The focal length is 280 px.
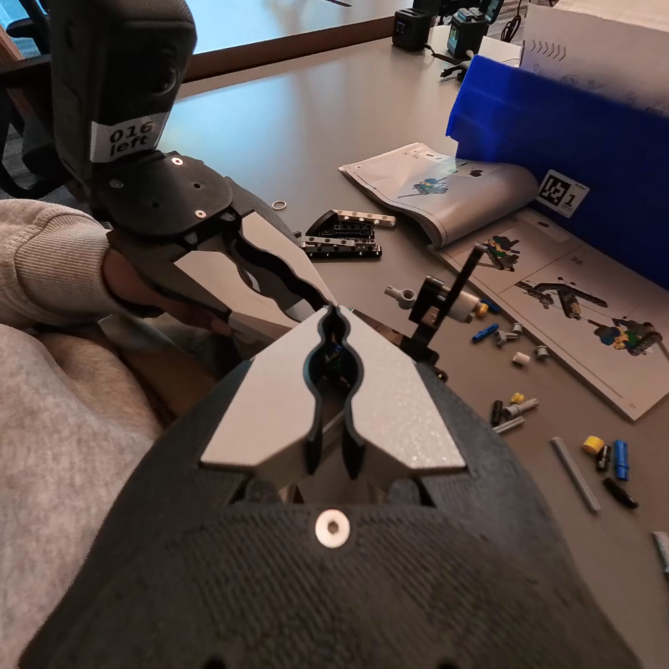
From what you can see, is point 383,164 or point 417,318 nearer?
point 417,318

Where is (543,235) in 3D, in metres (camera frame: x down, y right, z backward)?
(-0.095, 0.200, -0.270)

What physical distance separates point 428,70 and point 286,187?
1.413 feet

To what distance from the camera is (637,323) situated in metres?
0.215

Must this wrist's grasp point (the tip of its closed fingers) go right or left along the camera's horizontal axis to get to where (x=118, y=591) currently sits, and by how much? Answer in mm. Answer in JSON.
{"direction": "left", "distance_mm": 33}

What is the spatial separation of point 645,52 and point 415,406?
0.920 feet

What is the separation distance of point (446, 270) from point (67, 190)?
1821 millimetres

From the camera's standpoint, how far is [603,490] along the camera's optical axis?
0.161 m

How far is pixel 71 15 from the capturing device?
93 millimetres

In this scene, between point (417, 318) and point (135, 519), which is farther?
point (417, 318)

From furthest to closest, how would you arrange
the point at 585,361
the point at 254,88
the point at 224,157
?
the point at 254,88, the point at 224,157, the point at 585,361

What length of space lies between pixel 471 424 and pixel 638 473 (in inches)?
7.00

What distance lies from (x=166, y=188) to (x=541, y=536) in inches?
8.33

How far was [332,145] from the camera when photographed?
388 millimetres

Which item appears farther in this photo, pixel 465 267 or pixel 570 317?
pixel 570 317

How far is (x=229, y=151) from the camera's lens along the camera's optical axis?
0.391m

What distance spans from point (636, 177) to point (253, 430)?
1.045 ft

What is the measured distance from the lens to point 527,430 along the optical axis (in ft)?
0.590

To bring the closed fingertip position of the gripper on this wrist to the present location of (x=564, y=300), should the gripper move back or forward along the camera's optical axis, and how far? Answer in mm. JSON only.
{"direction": "forward", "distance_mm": 76}

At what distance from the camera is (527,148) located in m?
0.268

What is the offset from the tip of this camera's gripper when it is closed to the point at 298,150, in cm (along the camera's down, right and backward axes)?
(-23.6, -5.0, -23.0)

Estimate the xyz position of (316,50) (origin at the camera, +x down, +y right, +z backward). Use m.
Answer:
(-0.622, -0.039, -0.615)

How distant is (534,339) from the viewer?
0.700ft

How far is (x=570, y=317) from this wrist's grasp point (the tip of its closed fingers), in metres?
0.197

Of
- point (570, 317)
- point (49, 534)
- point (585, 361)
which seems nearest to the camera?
point (49, 534)

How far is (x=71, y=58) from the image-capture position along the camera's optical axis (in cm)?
10.5

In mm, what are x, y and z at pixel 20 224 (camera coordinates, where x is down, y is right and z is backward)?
(-81, -231, -206)
